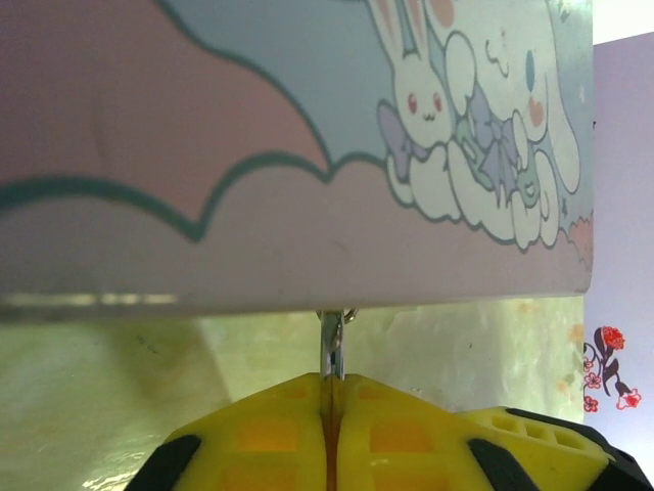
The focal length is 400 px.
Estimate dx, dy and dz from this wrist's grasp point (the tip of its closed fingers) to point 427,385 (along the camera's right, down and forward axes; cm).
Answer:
(4.9, 3.9, 10.2)

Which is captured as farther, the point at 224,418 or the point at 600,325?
the point at 600,325

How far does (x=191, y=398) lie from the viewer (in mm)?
104

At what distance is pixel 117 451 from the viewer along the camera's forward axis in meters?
0.090

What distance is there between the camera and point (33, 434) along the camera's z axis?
0.079 m

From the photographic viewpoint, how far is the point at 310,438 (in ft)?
0.209

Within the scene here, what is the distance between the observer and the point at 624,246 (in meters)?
0.530

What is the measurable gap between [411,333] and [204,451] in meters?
0.140

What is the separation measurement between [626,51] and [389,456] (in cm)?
70.6

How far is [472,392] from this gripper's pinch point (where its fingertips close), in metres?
0.176

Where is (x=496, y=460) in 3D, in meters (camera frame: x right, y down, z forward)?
(0.025, 0.031, 0.058)

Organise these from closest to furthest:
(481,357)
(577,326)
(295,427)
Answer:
(295,427), (481,357), (577,326)

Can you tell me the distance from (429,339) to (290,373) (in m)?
0.094

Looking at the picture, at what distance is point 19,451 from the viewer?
0.077 m

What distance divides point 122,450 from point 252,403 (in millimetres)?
41

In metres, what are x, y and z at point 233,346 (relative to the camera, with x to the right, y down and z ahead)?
(-0.027, 0.029, 0.114)

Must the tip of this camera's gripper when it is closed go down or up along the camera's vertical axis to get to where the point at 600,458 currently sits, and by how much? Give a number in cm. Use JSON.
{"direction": "down", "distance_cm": 5.0}

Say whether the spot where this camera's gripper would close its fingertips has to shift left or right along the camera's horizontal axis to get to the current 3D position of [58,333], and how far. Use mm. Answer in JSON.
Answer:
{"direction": "left", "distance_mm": 57}

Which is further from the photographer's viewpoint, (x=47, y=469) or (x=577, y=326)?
(x=577, y=326)

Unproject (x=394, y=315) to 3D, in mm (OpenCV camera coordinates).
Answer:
(30, 31, 177)

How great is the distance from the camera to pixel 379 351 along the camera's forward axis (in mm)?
168

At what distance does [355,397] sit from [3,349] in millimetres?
68

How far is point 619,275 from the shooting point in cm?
53.0

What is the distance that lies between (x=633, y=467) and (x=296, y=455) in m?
0.160

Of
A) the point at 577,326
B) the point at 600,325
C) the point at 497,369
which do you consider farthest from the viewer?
the point at 600,325

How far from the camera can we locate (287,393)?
0.080m

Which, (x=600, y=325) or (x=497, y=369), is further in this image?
(x=600, y=325)
